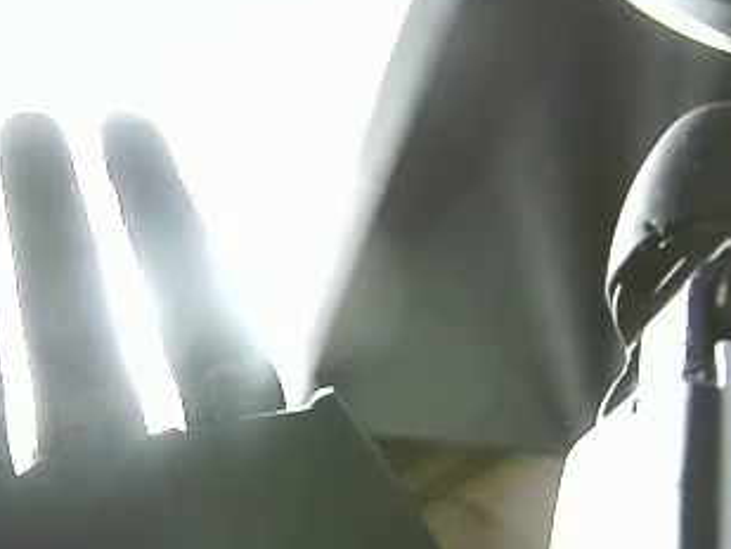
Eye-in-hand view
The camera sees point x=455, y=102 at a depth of 767 millimetres.
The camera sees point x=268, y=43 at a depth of 501 millimetres.
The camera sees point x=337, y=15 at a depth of 529 millimetres.
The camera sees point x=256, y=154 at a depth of 567 millimetres.
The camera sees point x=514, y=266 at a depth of 865 millimetres.
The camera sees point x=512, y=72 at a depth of 742 millimetres.
